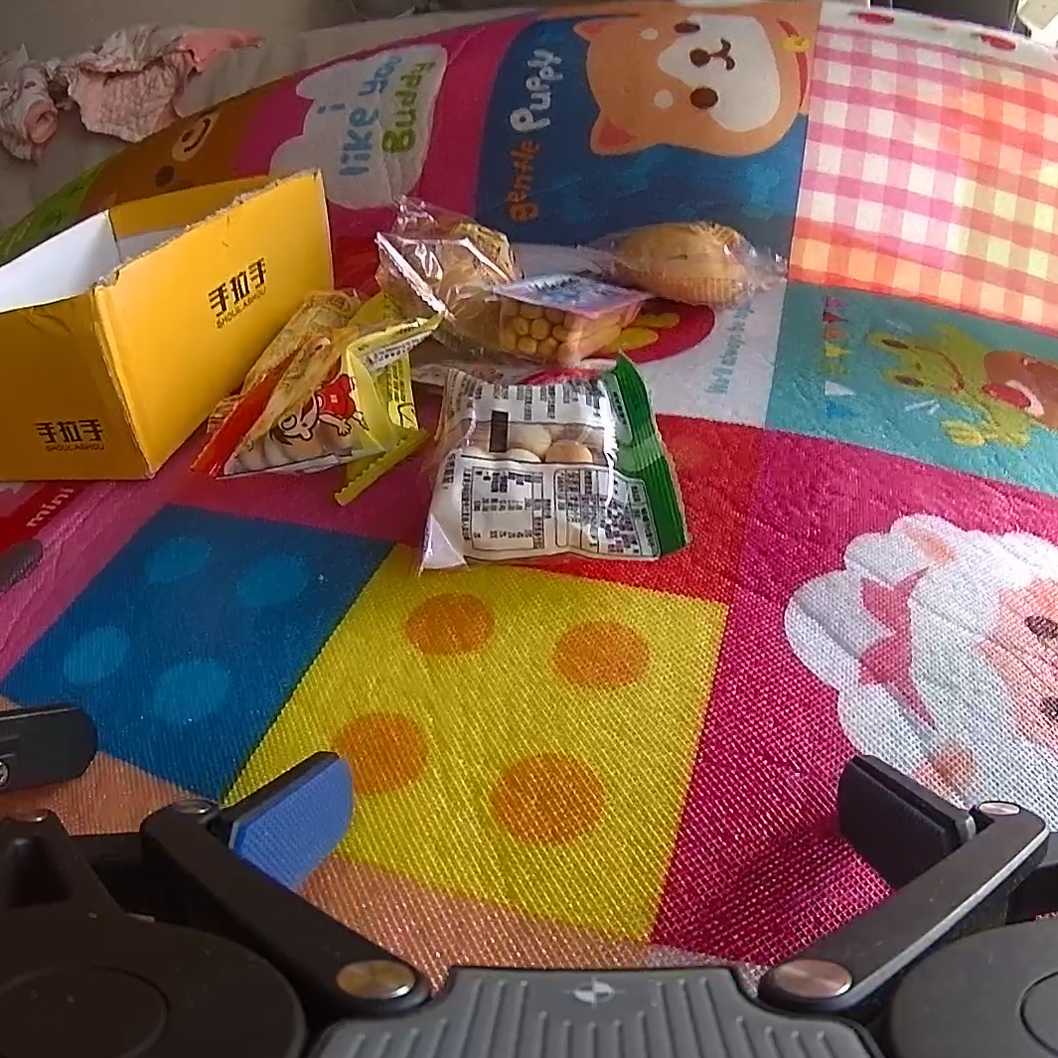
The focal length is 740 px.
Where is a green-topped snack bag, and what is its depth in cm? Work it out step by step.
Position in the image: (542, 470)
Opposite edges: (433, 467), (667, 457)
Size in the image = √((667 - 433)² + (467 - 457)²) = 234 px
Real size ≈ 6.6 cm
Depth = focal length · real size / size in the image = 740 · 6.6 / 234 = 20.9 cm
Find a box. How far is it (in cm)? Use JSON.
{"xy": [84, 358], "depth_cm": 20.5}
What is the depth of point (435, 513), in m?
0.20
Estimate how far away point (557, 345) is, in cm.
26.6
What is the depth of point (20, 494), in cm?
24.3
